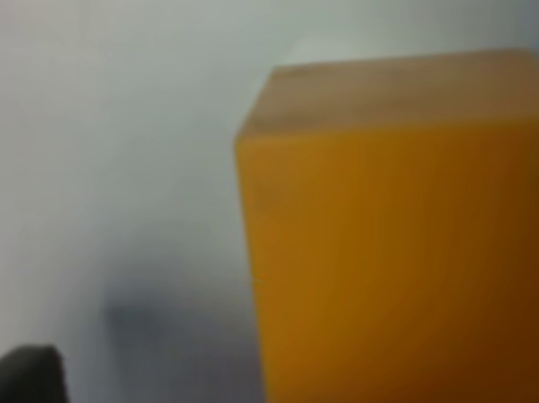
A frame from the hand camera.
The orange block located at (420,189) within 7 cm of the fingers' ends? yep
